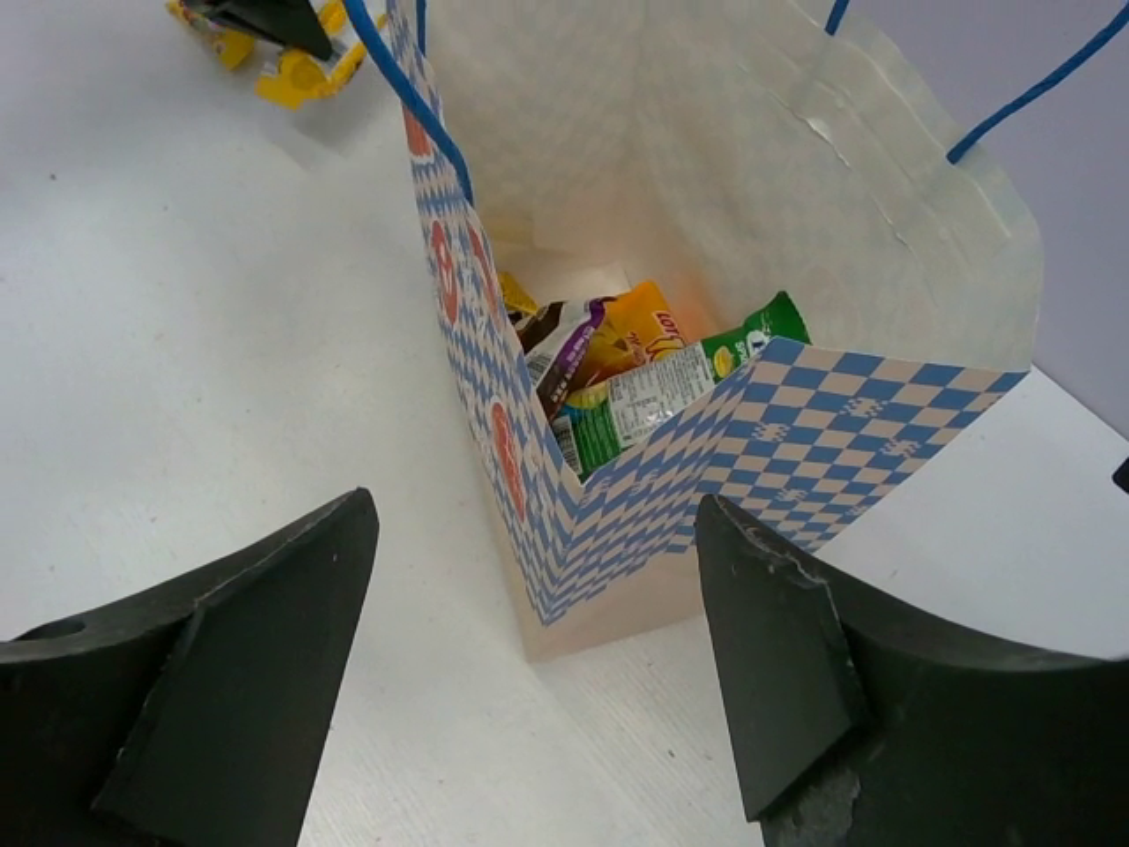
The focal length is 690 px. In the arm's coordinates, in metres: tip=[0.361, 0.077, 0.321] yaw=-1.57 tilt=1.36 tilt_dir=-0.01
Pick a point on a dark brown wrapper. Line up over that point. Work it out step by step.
Dark brown wrapper: at (572, 352)
Spot straight below the gripper: (530, 685)
Offset right in the picture ≈ 0.019 m
Offset up in the picture ≈ 0.176 m
Picture right, in the arm's axes = (cos(yaw), sin(yaw)) = (cos(-1.57), sin(-1.57)) = (0.001, -1.000)
Picture up, in the arm's axes = (-sin(yaw), cos(yaw)) = (1.000, 0.001)
Move = offset right × picture right + offset up × picture up = 0.019 × (0.001, -1.000) + 0.176 × (1.000, 0.001) = (0.176, -0.019) m
New position = tip + move = (0.361, 0.077) + (0.176, -0.019) = (0.537, 0.058) m
Distance to move = √(0.176² + (-0.019)²) = 0.177 m
Lined up to begin with (within 0.02 m)? 0.177 ≥ 0.02, so no
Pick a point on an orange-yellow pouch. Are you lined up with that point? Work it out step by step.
Orange-yellow pouch: at (635, 336)
Spot straight below the gripper: (530, 685)
Offset right in the picture ≈ 0.061 m
Offset up in the picture ≈ 0.206 m
Picture right, in the arm's axes = (cos(yaw), sin(yaw)) = (cos(-1.57), sin(-1.57)) = (0.001, -1.000)
Picture up, in the arm's axes = (-sin(yaw), cos(yaw)) = (1.000, 0.001)
Move = offset right × picture right + offset up × picture up = 0.061 × (0.001, -1.000) + 0.206 × (1.000, 0.001) = (0.206, -0.061) m
New position = tip + move = (0.361, 0.077) + (0.206, -0.061) = (0.567, 0.016) m
Distance to move = √(0.206² + (-0.061)²) = 0.215 m
Lined up (within 0.02 m)? 0.215 ≥ 0.02, so no
